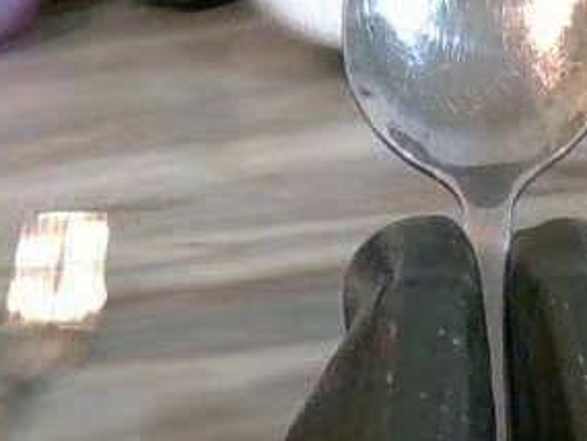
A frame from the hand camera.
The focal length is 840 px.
Can you tell how far the surface at (332, 250) is from the camera? Give it in millimetres.
about 297 mm
How far off is the surface at (106, 202) from whoever took this picture? Give it in millimetres.
about 364 mm
Which is nearer to us in this shot, the surface at (435, 380) or the surface at (248, 351)?
the surface at (435, 380)
Of the two, the surface at (435, 351) and the surface at (161, 320), which one is farther back?
the surface at (161, 320)
Camera-to-surface at (462, 1) range? Give it in millimetres.
about 114 mm
what's the real distance the surface at (161, 320) to the surface at (435, 380)
Give it in millimetres.
about 219 mm
How far is the surface at (435, 351) from the surface at (248, 351)? Give it in millimetres.
about 189 mm
